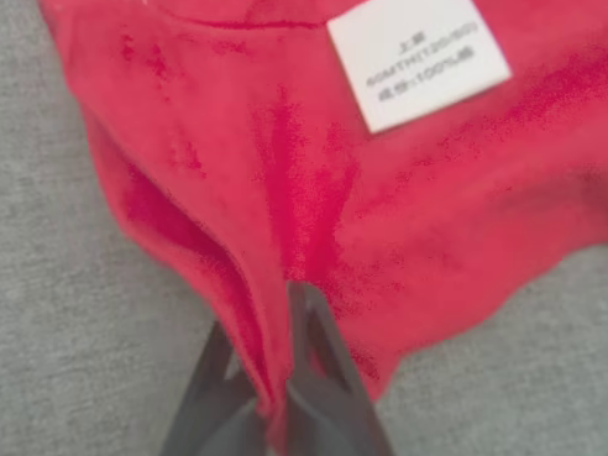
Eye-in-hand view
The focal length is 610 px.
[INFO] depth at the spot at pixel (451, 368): 11.2 cm
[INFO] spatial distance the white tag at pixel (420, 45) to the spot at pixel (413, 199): 3.2 cm
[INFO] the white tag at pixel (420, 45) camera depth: 12.4 cm
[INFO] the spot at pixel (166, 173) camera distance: 10.5 cm
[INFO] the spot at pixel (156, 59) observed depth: 11.6 cm
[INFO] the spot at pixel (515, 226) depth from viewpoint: 11.7 cm
